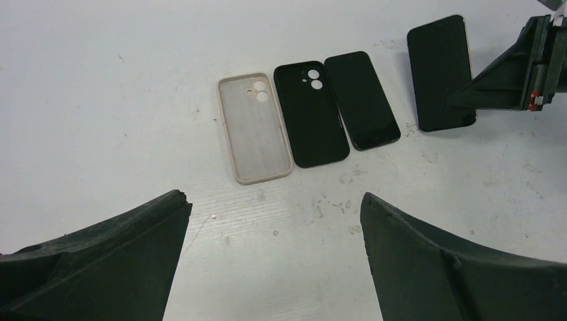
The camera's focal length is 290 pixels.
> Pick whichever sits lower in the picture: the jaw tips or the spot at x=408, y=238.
The spot at x=408, y=238.
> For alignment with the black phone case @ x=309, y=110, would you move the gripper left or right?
right
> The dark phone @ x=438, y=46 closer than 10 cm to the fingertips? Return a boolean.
False
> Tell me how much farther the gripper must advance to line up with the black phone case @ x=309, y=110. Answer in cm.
About 23 cm.
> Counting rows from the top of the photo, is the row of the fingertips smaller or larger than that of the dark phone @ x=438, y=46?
Larger.
